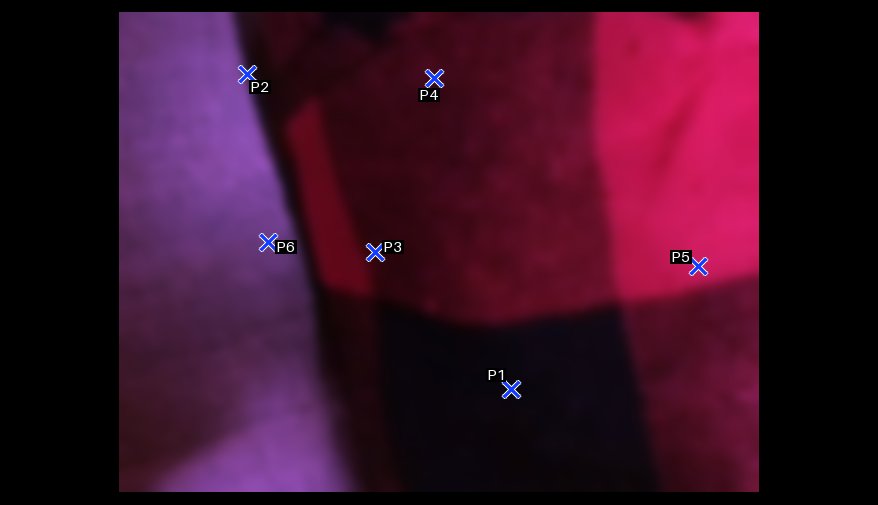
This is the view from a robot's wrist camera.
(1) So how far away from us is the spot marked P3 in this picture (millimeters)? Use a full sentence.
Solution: The z-distance from the camera to the spot marked P3 is 109 mm.
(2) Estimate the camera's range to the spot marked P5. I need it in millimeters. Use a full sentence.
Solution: Measured from the camera, the spot marked P5 is 98 mm away.
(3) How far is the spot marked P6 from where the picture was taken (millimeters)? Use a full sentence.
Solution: The spot marked P6 appears at a camera distance of 120 mm.
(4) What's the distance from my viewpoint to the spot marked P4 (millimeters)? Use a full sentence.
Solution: The distance from the camera to the spot marked P4 is 98 mm.
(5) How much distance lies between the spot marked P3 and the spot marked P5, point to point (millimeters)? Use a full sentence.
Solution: The distance separating the spot marked P3 and the spot marked P5 is roughly 43 mm.
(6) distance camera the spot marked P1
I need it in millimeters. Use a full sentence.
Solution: The depth of the spot marked P1 is 103 mm.
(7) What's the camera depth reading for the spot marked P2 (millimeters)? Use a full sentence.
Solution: The distance between the lens and the spot marked P2 is 115 mm.
